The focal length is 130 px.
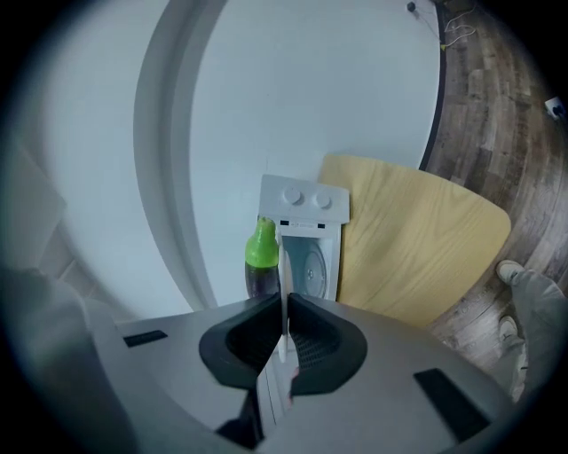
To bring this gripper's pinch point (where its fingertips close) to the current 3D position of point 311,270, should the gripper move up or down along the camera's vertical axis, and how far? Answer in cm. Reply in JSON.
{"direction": "down", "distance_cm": 11.3}

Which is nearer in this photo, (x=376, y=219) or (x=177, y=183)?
(x=376, y=219)

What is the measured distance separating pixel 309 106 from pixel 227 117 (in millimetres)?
324

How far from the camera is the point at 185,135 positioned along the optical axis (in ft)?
1.370

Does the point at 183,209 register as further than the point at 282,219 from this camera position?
Yes

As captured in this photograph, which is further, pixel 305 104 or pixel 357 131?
pixel 357 131

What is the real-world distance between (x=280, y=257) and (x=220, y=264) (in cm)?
86.1

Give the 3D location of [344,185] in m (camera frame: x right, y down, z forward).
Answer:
(0.192, -0.130, 0.404)

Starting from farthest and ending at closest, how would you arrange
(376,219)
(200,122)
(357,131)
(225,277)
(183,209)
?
1. (225,277)
2. (183,209)
3. (357,131)
4. (200,122)
5. (376,219)

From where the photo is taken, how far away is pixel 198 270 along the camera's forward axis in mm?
835

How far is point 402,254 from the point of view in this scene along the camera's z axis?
210mm

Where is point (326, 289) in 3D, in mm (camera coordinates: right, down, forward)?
(125, 196, 379)

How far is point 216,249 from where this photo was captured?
29.58 inches

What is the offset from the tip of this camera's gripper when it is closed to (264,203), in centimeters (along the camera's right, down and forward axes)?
(-4.0, -10.4, 19.5)

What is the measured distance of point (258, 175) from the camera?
0.558 meters

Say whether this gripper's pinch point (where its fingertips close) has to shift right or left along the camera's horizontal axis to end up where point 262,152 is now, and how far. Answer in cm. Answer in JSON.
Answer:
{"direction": "left", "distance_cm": 8.9}

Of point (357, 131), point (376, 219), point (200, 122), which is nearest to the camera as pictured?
point (376, 219)

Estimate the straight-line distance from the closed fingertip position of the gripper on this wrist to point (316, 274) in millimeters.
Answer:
384

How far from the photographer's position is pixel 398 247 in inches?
8.64

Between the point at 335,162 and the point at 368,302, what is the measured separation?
463mm

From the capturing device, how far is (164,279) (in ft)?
2.088

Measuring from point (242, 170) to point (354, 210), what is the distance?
1.525 feet

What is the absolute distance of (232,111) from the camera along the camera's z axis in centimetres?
40.5

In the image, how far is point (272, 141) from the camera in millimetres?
489

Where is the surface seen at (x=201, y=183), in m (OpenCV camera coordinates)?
(-0.385, -0.195, 0.538)

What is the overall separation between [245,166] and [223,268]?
67.4cm

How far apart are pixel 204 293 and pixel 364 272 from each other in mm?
1247
